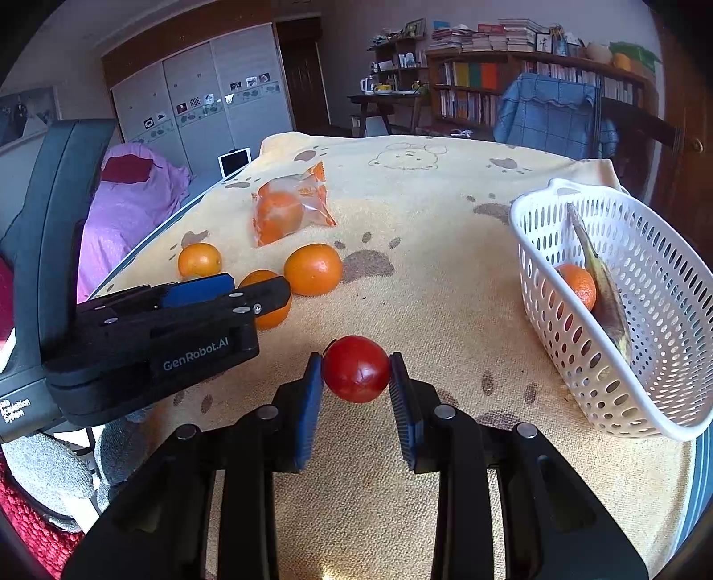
which is nearer, the spot at pixel (501,280) or the spot at pixel (559,372)
1) the spot at pixel (559,372) 2) the spot at pixel (501,280)
1)
which is nearer, the spot at pixel (148,385) or the spot at pixel (331,441)
1) the spot at pixel (331,441) 2) the spot at pixel (148,385)
2)
which is nearer, the spot at pixel (154,119) or the spot at pixel (395,463)
1) the spot at pixel (154,119) 2) the spot at pixel (395,463)
2)
From this vantage point, how far off is the spot at pixel (531,413)?
1) 116 millimeters 2) 80 millimeters
1)
